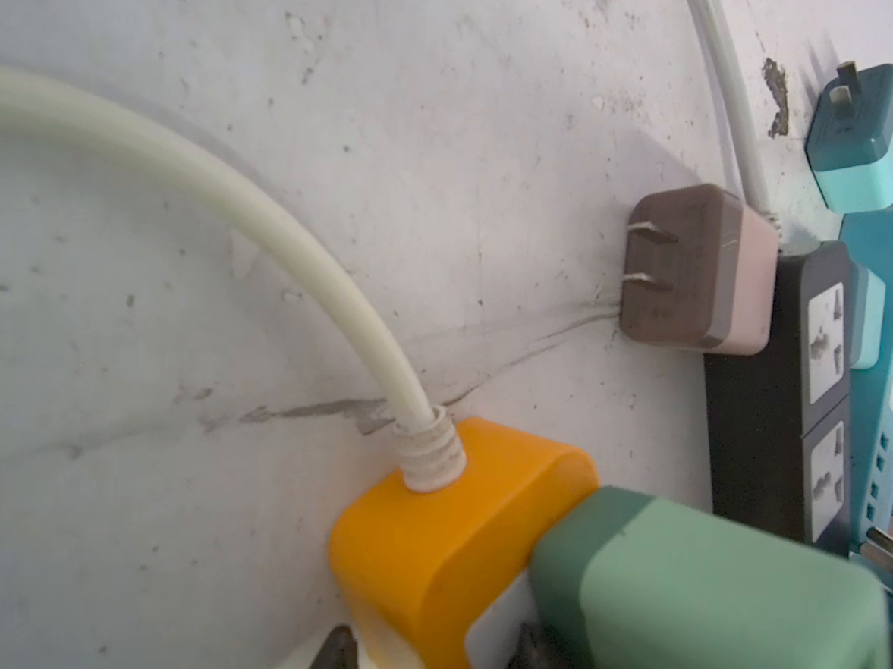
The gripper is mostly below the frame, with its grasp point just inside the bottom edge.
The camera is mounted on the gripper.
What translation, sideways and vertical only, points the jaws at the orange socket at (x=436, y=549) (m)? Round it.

Relative to where the gripper currently aims, the orange socket at (x=436, y=549) lies 0.00 m to the left and 0.02 m up.

